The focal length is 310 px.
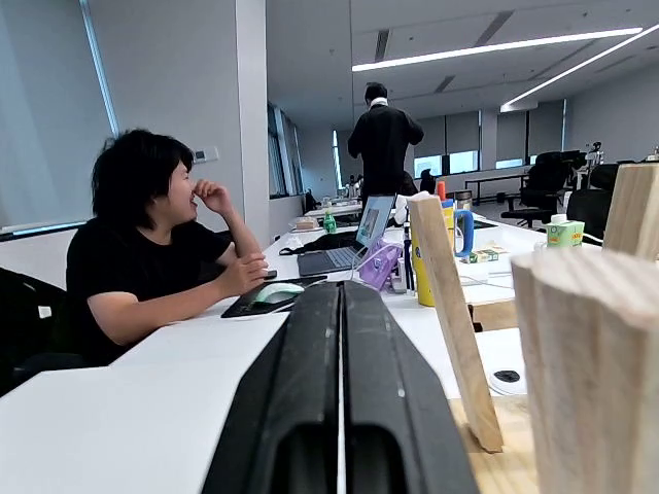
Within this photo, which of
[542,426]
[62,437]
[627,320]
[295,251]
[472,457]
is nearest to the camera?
[627,320]

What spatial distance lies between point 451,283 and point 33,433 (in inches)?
20.82

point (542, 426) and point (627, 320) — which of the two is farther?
point (542, 426)

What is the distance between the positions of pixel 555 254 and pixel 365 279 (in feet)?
2.17

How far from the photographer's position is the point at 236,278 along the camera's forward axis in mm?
747

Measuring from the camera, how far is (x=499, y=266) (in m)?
0.82

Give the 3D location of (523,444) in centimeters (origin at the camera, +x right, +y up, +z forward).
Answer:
(15.3, -14.3, 25.5)

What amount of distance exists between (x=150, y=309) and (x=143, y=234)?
274mm

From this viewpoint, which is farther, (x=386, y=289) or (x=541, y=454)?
(x=386, y=289)

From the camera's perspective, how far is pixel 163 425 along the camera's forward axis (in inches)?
14.83

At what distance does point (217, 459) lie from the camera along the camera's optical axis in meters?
0.05

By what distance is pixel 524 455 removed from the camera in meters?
0.25

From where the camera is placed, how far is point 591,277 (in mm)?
84

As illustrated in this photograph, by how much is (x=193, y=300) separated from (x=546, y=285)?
0.74 m

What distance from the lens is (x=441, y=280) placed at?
21.6 cm

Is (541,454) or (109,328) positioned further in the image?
(109,328)

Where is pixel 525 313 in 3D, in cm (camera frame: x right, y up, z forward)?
(5.9, -1.4, 9.7)

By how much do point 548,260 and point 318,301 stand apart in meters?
0.07

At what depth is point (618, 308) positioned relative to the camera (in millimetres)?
72

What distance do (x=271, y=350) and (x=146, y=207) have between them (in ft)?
3.02

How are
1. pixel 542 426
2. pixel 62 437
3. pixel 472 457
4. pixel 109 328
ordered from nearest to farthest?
1. pixel 542 426
2. pixel 472 457
3. pixel 62 437
4. pixel 109 328

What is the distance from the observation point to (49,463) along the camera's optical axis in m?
0.33

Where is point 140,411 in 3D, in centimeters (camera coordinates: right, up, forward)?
(-25.6, -18.6, 41.0)
